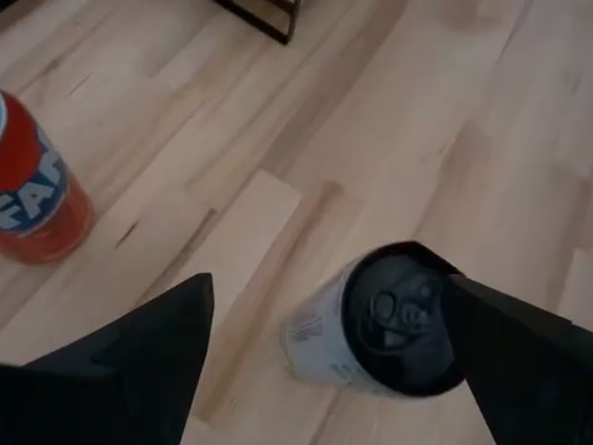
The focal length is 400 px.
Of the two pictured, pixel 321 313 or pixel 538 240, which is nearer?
pixel 321 313

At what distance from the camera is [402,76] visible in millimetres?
390

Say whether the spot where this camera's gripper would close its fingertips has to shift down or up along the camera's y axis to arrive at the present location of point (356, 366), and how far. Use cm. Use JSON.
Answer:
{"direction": "down", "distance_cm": 2.9}

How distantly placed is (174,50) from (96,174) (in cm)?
13.3

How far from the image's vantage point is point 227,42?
36.3cm

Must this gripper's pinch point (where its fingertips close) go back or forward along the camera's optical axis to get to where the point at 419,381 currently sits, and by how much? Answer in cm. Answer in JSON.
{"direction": "forward", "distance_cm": 2.3}

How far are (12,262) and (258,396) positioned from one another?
185mm

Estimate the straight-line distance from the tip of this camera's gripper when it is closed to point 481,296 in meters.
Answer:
0.036

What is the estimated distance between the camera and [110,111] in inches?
12.41

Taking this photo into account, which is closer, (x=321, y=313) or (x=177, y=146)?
(x=321, y=313)

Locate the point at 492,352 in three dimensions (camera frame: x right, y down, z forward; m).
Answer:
(0.042, 0.028, 0.085)

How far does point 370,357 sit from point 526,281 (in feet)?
0.875

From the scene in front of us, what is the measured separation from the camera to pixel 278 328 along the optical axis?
0.925 ft

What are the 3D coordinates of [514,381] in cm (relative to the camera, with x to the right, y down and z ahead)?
(4.3, 3.1, 7.8)

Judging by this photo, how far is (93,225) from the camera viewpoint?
282mm

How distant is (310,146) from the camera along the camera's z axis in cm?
34.1

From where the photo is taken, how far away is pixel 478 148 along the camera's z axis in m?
0.377

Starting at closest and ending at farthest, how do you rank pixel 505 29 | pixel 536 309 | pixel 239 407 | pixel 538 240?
1. pixel 536 309
2. pixel 239 407
3. pixel 538 240
4. pixel 505 29

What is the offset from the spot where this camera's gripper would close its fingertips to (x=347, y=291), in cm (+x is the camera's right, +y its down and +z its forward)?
(0.6, 0.3, 2.9)

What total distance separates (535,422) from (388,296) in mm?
70

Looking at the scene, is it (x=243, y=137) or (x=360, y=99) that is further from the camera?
(x=360, y=99)

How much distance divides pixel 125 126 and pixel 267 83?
12.6 centimetres

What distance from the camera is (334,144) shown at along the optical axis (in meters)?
0.347

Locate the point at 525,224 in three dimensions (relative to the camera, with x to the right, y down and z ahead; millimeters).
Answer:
(207, 2, 357)

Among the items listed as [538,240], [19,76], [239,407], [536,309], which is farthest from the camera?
[538,240]

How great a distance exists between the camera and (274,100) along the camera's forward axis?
35.0 cm

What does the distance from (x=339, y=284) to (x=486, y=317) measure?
0.216ft
